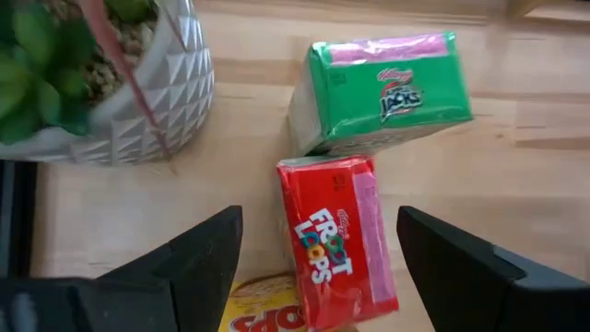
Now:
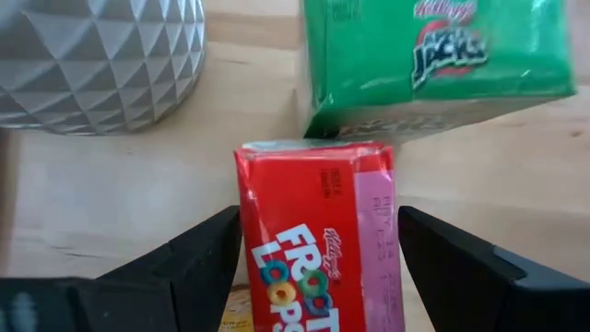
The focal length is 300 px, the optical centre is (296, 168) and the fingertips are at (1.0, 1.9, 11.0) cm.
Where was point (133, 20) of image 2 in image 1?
[167, 86]
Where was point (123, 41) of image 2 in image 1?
[158, 101]
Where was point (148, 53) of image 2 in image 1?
[172, 106]
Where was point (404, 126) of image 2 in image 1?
[376, 142]
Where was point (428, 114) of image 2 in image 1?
[391, 134]
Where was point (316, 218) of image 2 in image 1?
[331, 204]
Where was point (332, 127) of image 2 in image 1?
[329, 147]
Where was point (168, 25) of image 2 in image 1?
[189, 83]
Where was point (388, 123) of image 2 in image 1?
[365, 141]
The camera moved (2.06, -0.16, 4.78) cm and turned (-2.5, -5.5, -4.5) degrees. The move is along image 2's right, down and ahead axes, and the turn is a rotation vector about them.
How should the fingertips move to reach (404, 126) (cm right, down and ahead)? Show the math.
Same point in image 1: (376, 142)
Lens distortion: small
Corrected for the turn = (376, 142) rotated by (2.5, 5.5, 4.5) degrees = (411, 135)
Disparity in y = 135 - 126 = 9 px, too small to triangulate
Depth by eye ≈ 12.7 cm
Right of the camera = (x - centre x) × depth / focal length = (404 - 296) × 12.7 / 300 = 4.6 cm
Down from the camera = (y - centre y) × depth / focal length = (126 - 168) × 12.7 / 300 = -1.8 cm
From the fingertips = (right, down, depth) - fingertips = (4.6, -1.8, 12.7) - (1.0, 1.9, 11.0) = (3.6, -3.7, 1.7) cm
Would the fingertips close on that exact spot? no
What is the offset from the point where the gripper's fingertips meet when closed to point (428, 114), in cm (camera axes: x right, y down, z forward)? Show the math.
Same point in image 1: (391, 134)
Lens distortion: small
Corrected for the turn = (391, 134) rotated by (2.5, 5.5, 4.5) degrees = (427, 128)
Disparity in y = 128 - 114 = 14 px
Pixels from centre = 128 - 168 = -40 px
Depth = (focal length × move down - pixels from centre × move ahead) / disparity = (300 × (-0.16) - (-40) × 4.78) / 14 = (-48 - (-191.2)) / 14 = 143.2 / 14 = 10.2 cm
Right of the camera = (x - centre x) × depth / focal length = (428 - 296) × 10.2 / 300 = 4.5 cm
Down from the camera = (y - centre y) × depth / focal length = (114 - 168) × 10.2 / 300 = -1.8 cm
From the fingertips = (right, down, depth) - fingertips = (4.5, -1.8, 10.2) - (1.0, 1.9, 11.0) = (3.5, -3.7, -0.8) cm
Would the fingertips close on that exact spot? no
